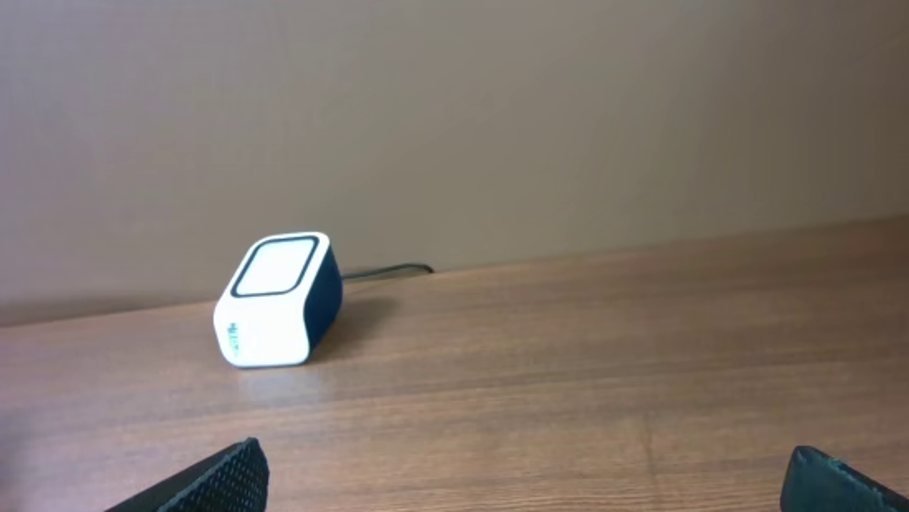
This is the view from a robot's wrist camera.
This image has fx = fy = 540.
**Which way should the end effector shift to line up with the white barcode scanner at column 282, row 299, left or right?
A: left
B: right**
A: left

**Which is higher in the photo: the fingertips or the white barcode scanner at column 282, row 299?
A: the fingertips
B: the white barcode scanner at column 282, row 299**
B: the white barcode scanner at column 282, row 299

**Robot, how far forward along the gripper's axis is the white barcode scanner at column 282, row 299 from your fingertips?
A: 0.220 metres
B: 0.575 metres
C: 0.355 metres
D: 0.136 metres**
C: 0.355 metres

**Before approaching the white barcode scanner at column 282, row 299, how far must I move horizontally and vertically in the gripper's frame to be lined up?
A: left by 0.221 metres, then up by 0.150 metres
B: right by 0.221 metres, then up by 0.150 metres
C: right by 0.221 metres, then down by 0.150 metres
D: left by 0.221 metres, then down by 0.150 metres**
D: left by 0.221 metres, then down by 0.150 metres

